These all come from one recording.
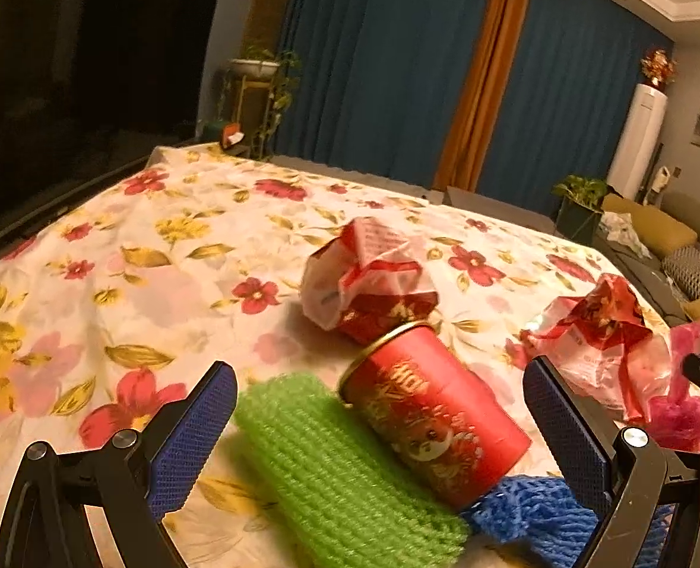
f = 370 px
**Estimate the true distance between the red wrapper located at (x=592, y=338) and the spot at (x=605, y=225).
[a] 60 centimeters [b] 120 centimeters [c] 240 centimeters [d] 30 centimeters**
[c] 240 centimeters

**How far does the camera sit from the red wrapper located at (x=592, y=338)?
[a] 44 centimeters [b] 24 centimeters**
[b] 24 centimeters

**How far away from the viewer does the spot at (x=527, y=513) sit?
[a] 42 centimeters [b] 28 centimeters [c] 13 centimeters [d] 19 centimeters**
[c] 13 centimeters

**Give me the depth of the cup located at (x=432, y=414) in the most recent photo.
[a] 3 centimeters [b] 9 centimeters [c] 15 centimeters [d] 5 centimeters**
[c] 15 centimeters

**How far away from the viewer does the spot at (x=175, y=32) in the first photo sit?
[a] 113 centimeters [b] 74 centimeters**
[a] 113 centimeters

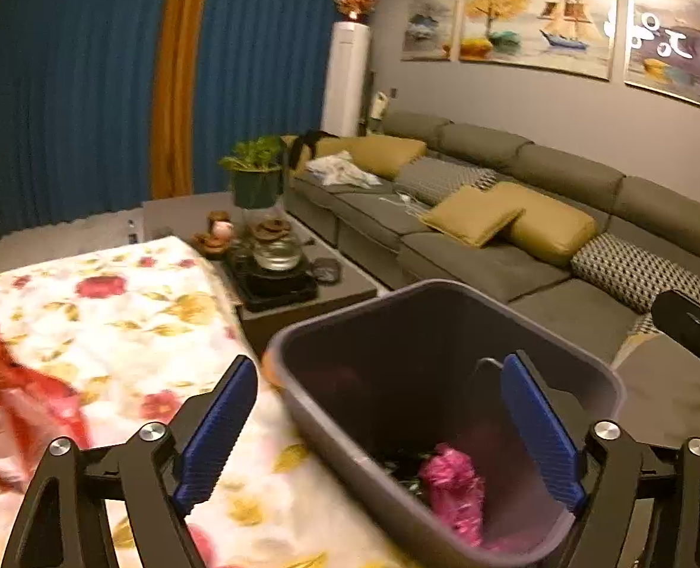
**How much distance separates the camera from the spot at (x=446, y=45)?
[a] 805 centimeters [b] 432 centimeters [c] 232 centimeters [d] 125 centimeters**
[c] 232 centimeters

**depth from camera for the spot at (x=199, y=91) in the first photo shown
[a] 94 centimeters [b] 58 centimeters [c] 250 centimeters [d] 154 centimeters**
[d] 154 centimeters

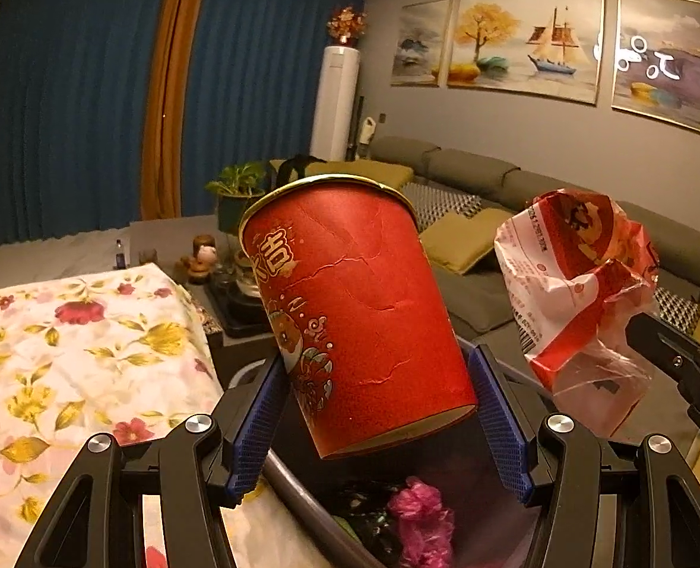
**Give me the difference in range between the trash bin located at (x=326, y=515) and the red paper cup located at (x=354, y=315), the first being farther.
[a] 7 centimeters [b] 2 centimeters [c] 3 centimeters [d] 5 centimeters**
[a] 7 centimeters

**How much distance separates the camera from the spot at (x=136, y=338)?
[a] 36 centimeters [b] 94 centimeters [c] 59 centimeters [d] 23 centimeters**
[a] 36 centimeters

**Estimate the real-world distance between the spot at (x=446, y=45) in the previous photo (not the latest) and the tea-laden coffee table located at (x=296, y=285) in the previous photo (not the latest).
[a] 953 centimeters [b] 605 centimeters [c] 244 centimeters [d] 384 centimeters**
[c] 244 centimeters

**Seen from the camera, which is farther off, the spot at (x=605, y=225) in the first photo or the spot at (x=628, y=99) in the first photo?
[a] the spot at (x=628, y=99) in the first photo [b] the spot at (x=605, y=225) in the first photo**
[a] the spot at (x=628, y=99) in the first photo

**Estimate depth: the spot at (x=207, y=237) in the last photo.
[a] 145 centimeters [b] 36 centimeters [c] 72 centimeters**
[a] 145 centimeters

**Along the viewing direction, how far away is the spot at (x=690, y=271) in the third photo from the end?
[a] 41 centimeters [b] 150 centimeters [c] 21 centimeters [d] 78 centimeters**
[b] 150 centimeters

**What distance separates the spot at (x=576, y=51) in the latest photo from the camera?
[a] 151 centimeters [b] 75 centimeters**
[a] 151 centimeters

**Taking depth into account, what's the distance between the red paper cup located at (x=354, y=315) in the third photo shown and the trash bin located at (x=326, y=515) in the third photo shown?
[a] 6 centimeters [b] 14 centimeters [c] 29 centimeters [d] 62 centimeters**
[b] 14 centimeters

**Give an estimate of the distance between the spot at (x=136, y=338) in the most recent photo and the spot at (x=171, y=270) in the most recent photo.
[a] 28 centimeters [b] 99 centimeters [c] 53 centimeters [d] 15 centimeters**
[b] 99 centimeters

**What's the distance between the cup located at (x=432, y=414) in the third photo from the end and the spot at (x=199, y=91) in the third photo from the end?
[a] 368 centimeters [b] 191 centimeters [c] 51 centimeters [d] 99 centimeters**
[b] 191 centimeters

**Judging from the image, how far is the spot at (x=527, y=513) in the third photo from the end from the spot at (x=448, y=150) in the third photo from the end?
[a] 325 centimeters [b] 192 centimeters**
[a] 325 centimeters

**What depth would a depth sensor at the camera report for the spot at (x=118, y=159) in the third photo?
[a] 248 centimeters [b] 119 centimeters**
[a] 248 centimeters

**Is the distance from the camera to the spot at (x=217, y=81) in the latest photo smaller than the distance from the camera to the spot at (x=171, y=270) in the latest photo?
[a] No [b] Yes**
[a] No

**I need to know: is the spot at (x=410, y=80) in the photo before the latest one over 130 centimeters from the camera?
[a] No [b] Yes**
[b] Yes

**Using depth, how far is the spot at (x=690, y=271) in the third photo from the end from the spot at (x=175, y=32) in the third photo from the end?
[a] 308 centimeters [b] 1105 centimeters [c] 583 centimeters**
[a] 308 centimeters

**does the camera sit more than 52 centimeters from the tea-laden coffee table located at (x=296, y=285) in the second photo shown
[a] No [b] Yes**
[b] Yes

